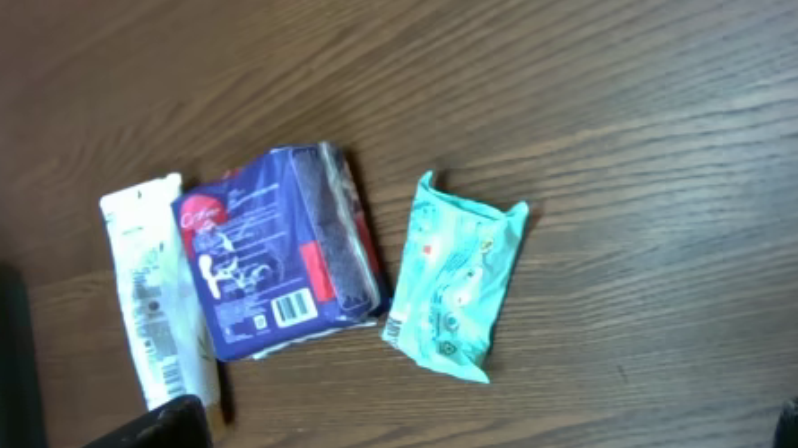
- If the purple packet at pixel 271,221 started tipping sideways toward the teal packet at pixel 463,239, which side of the purple packet at pixel 271,221, left or right as the camera sees it, would need a brace?
- right
- Would a small leftward step of the gripper, as seen by the wrist camera, shrink its side-to-side gap to the purple packet at pixel 271,221?
- yes
